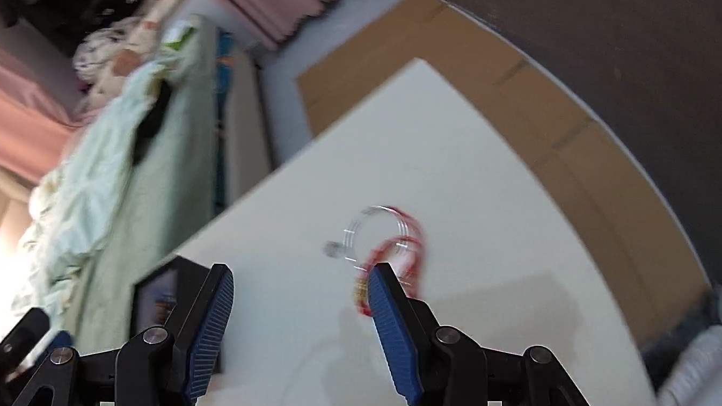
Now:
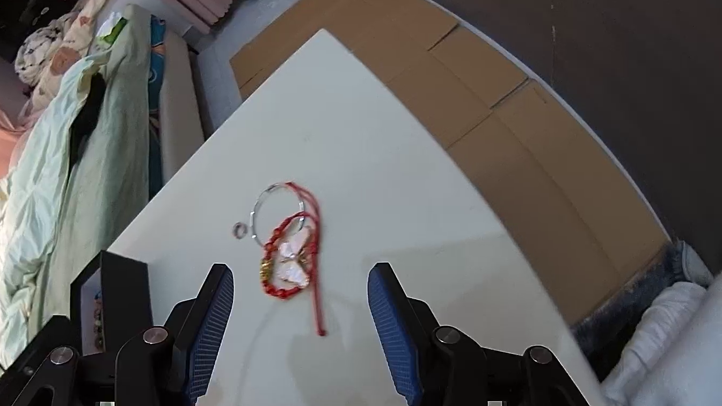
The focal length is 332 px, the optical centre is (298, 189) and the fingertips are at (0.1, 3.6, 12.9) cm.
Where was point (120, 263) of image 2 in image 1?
[193, 270]
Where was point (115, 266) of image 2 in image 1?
[189, 271]
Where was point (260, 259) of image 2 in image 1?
[355, 279]
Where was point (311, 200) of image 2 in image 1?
[414, 226]
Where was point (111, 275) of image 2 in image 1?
[185, 282]
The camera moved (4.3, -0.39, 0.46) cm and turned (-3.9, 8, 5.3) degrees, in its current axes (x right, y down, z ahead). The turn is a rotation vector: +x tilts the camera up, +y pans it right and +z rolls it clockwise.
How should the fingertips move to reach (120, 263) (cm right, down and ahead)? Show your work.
In image 1: (193, 270)
Lens distortion: too large to triangulate
Depth by eye ≈ 30.8 cm
Right of the camera ≈ -18.8 cm
Down from the camera ≈ 7.9 cm
Offset = (right, down, depth) - fingertips = (-18.8, 7.9, 30.8) - (0.1, 3.6, 12.9) = (-18.9, 4.3, 17.9) cm
Between the fingers? no
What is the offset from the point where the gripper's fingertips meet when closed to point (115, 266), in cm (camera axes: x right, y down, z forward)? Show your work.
In image 1: (189, 271)
Lens distortion: too large to triangulate
Depth by eye ≈ 30.1 cm
Right of the camera ≈ -19.0 cm
Down from the camera ≈ 8.0 cm
Offset = (right, down, depth) - fingertips = (-19.0, 8.0, 30.1) - (0.1, 3.6, 12.9) = (-19.1, 4.4, 17.2) cm
Between the fingers? no
